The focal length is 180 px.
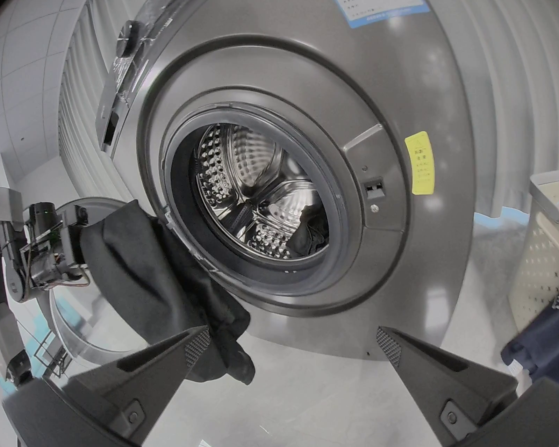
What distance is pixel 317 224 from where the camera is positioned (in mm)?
426

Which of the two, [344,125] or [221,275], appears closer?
[344,125]

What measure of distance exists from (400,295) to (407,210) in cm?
13.5

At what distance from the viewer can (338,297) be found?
0.273 m

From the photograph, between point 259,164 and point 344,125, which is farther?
point 259,164

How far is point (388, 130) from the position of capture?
0.413 feet

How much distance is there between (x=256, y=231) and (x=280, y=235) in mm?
86

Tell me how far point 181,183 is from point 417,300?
1.430 ft

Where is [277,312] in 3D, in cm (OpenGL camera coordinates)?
(-0.6, -19.8, -37.7)

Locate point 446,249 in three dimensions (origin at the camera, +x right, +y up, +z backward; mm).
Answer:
(180, -25, -149)

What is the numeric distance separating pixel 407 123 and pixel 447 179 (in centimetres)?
6.0

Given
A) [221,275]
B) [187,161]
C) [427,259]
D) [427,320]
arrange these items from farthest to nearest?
[221,275]
[187,161]
[427,320]
[427,259]

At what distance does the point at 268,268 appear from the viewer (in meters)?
0.385

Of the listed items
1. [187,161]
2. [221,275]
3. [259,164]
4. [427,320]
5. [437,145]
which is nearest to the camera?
[437,145]

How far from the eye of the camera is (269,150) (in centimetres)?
50.2

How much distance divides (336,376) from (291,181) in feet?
1.853

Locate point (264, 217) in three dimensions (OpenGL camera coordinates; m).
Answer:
(-0.053, 0.022, -0.653)

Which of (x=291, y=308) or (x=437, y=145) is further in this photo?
(x=291, y=308)

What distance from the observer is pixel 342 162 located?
0.540 feet

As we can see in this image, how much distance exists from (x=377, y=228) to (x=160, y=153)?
34.1 centimetres

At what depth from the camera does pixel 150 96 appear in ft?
0.648

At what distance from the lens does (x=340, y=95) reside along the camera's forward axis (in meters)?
0.130

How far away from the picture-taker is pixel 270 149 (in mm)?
497
